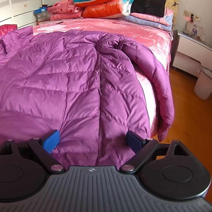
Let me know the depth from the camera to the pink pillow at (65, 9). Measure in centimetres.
115.4 cm
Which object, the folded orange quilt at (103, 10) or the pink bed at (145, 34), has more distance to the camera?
the folded orange quilt
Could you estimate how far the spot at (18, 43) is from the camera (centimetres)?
34.5 cm
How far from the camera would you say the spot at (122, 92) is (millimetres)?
186 mm
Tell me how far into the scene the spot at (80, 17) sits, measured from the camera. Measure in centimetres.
121.6 cm
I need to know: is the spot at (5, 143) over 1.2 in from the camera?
yes
